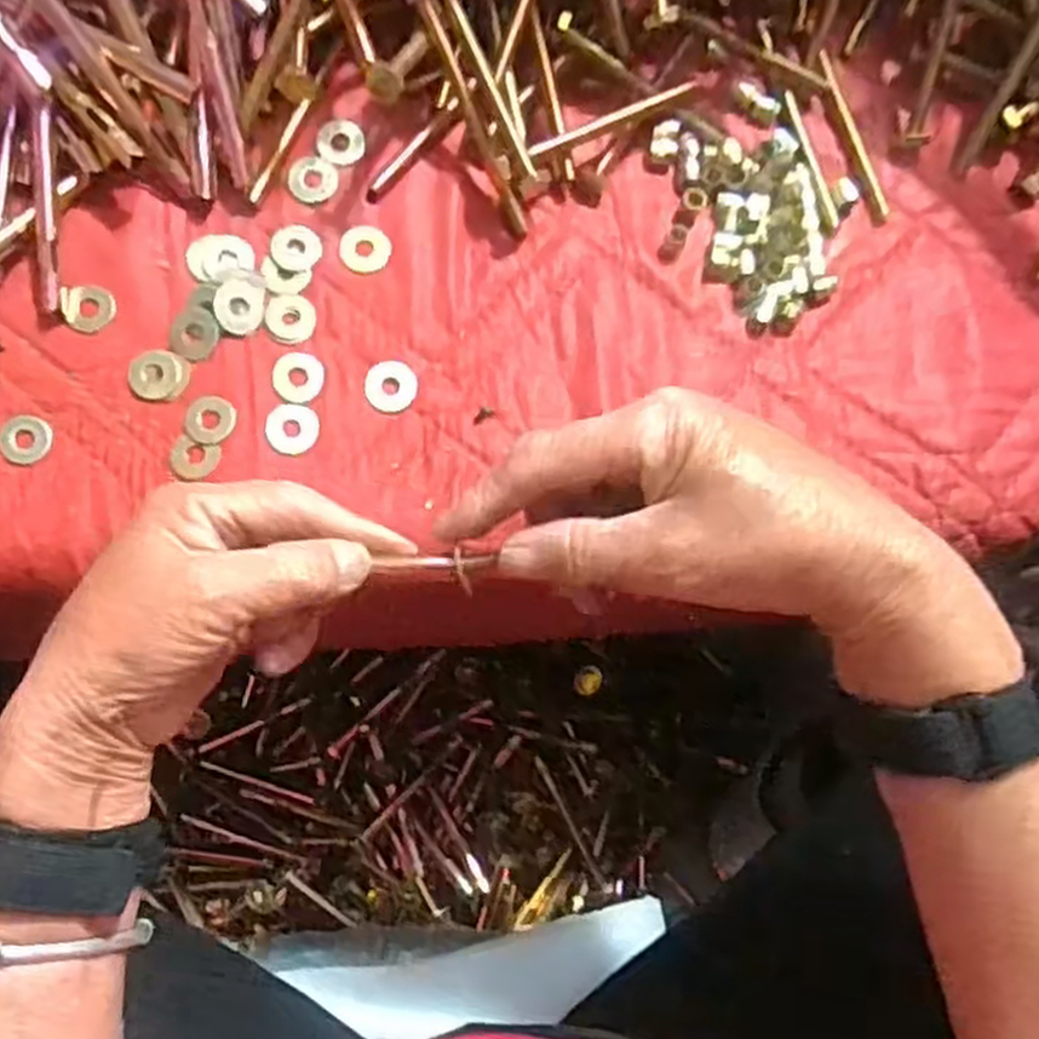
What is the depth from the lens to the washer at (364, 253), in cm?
41.8
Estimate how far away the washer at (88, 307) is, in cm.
40.8
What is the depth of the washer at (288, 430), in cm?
40.1
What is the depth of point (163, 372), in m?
0.40
